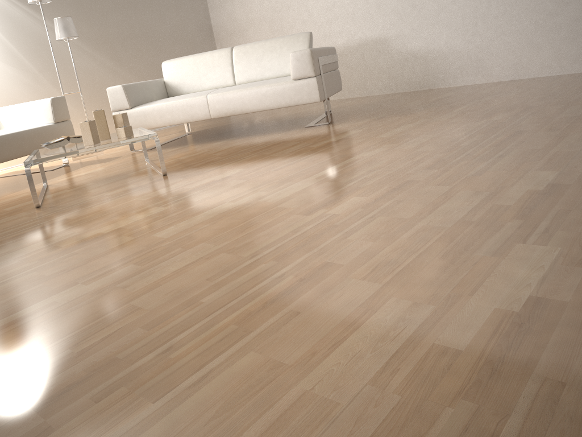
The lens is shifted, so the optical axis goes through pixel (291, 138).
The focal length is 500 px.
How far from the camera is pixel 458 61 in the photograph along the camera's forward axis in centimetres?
467

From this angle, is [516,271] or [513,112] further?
[513,112]

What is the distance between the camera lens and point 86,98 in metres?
5.45

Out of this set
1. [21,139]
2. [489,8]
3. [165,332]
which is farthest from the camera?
[489,8]

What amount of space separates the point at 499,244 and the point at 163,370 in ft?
2.57

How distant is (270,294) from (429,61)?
4.14 metres

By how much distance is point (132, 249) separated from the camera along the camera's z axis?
5.36 ft

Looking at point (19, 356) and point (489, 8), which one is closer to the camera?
point (19, 356)

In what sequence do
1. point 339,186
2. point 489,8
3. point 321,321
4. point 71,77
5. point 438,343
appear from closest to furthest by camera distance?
point 438,343, point 321,321, point 339,186, point 489,8, point 71,77

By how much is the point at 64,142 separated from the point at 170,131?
8.05 feet

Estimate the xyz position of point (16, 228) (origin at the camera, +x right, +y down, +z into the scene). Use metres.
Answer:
(-1.23, 0.40, 2.24)

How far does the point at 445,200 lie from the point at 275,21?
4.81 meters

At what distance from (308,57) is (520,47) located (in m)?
2.01

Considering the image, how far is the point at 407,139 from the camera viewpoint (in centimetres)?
261

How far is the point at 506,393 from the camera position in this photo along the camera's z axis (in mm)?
692

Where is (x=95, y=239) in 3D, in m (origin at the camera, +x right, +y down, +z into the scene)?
(-0.72, 0.37, 1.83)

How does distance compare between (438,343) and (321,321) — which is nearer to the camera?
(438,343)

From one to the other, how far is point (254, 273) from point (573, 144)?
139 centimetres

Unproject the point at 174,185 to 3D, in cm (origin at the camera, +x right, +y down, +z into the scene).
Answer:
(-60, 24, 254)

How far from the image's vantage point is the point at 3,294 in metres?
1.44

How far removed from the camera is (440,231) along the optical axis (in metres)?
1.30

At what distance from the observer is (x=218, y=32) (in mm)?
6733

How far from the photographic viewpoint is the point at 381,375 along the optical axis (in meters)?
0.78
